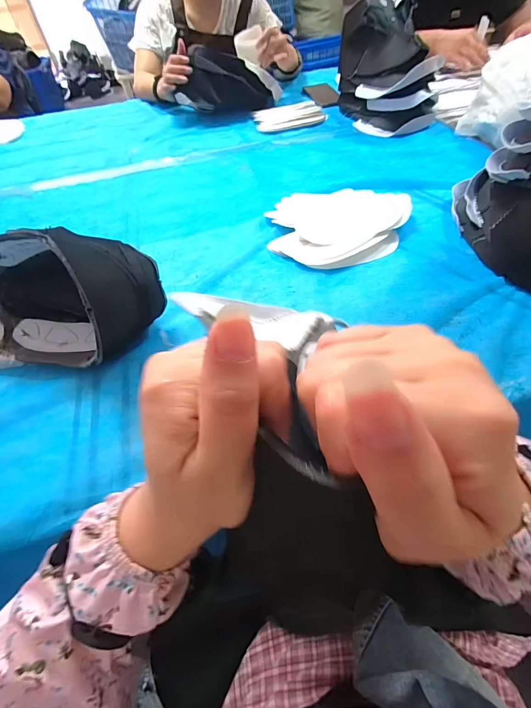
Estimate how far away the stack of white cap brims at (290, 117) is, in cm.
85.6
